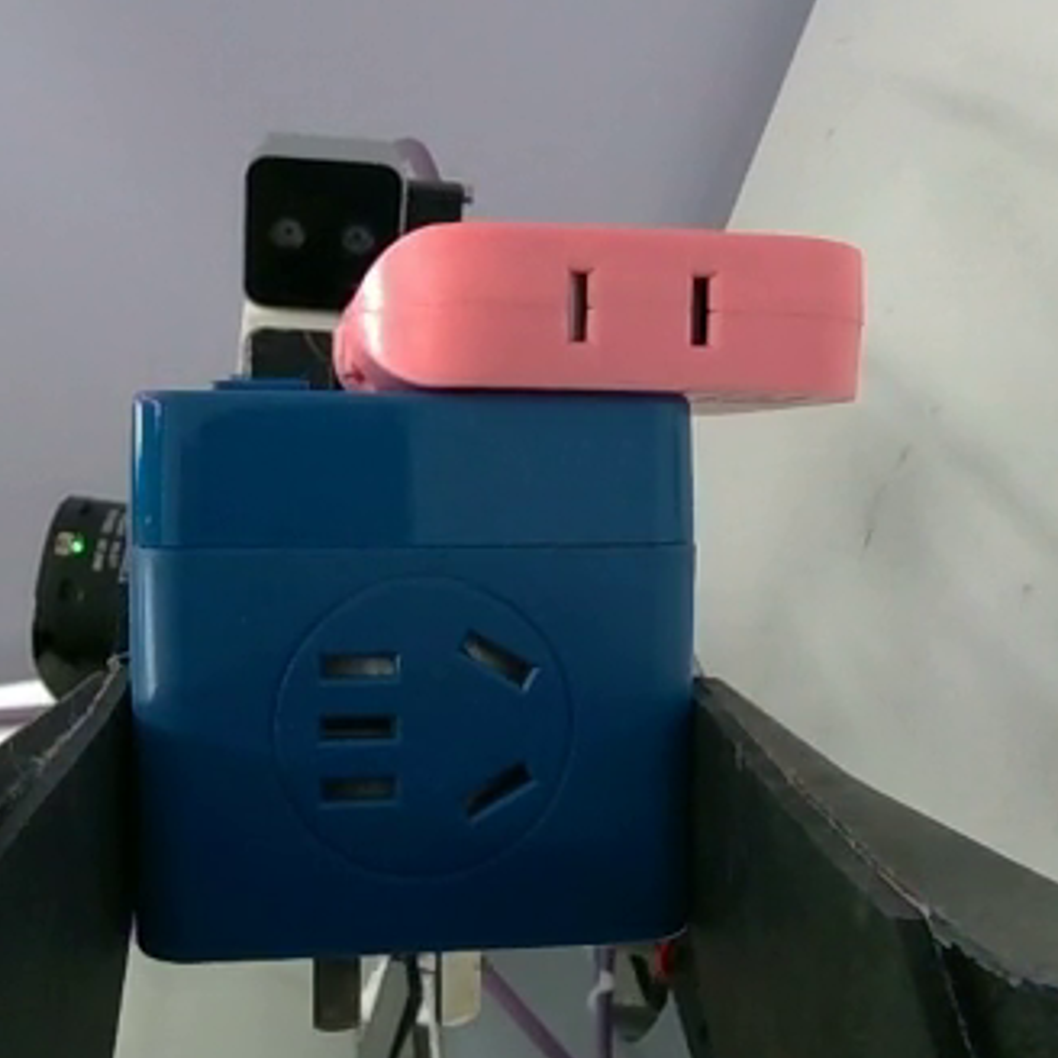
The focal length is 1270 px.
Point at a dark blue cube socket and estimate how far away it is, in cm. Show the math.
Position in the image: (414, 598)
Edges: (133, 672), (691, 672)
Apparent size = 691 − 133 = 558 px
Physical size ≈ 5.7 cm
Distance from the camera = focal length × physical size ÷ apparent size = 1270 × 5.7 ÷ 558 = 13.0 cm
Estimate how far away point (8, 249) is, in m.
0.691
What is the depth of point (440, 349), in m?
0.123
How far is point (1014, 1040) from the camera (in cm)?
6.3
